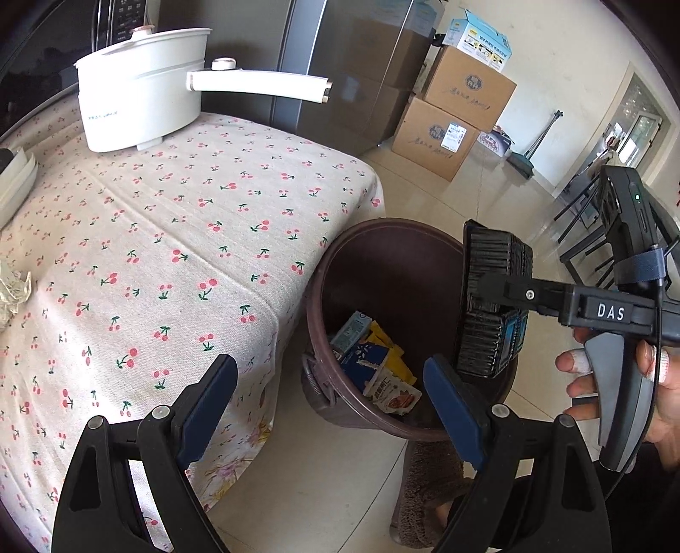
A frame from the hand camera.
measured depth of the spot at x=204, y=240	0.199 m
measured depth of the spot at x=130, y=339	0.137 m
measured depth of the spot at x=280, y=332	0.207 m
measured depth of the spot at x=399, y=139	1.052 m
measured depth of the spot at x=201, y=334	0.154 m
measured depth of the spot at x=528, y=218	1.270 m
